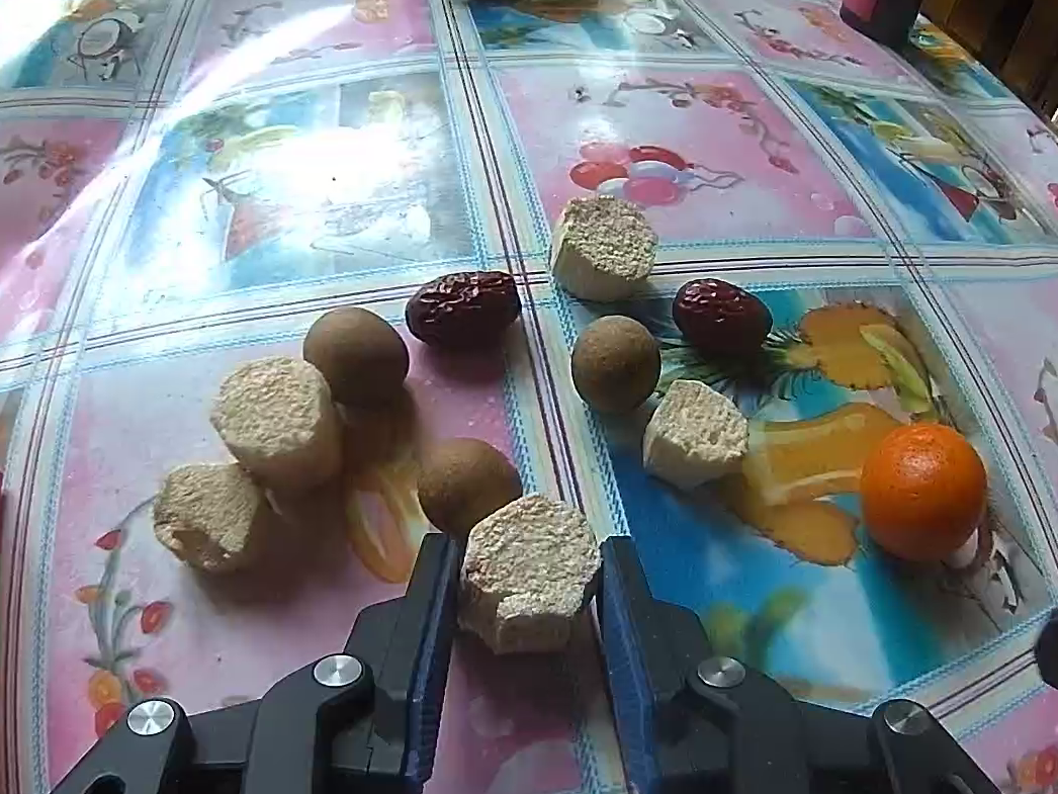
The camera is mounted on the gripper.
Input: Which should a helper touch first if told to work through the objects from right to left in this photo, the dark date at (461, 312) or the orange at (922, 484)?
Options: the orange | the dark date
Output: the orange
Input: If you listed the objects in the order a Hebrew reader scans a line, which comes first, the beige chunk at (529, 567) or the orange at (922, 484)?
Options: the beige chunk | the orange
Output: the orange
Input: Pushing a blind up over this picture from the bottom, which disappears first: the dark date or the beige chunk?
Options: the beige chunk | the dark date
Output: the beige chunk
